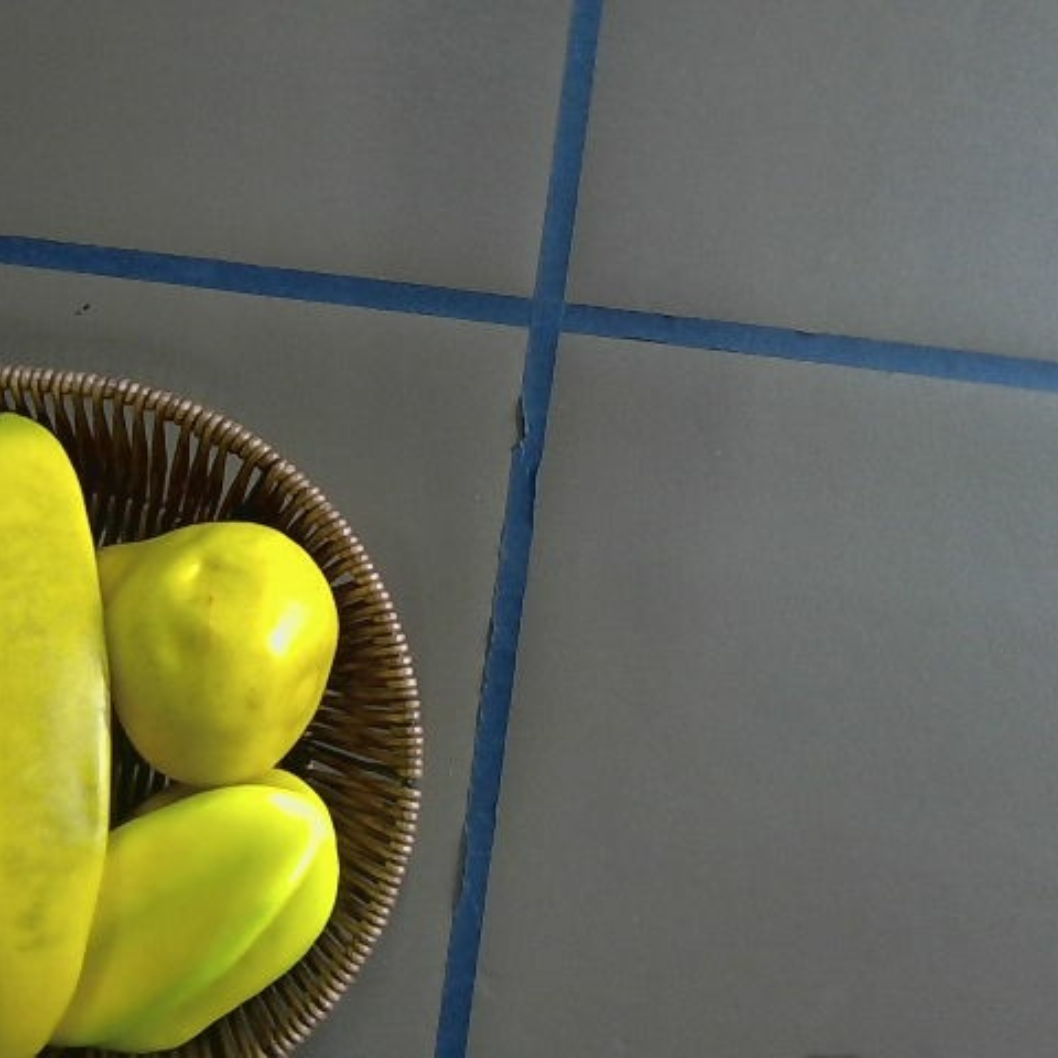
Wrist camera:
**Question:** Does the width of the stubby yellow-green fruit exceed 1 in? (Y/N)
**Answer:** Y

